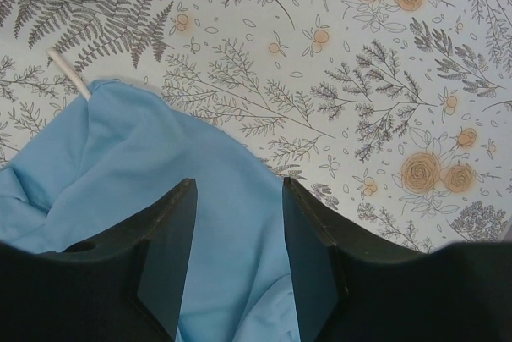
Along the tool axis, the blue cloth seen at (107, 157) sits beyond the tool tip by 7.2cm.
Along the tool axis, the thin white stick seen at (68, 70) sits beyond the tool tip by 12.2cm.
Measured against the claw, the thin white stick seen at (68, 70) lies left.
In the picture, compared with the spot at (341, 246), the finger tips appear higher.
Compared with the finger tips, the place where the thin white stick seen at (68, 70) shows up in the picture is higher.
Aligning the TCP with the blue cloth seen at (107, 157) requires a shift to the left.
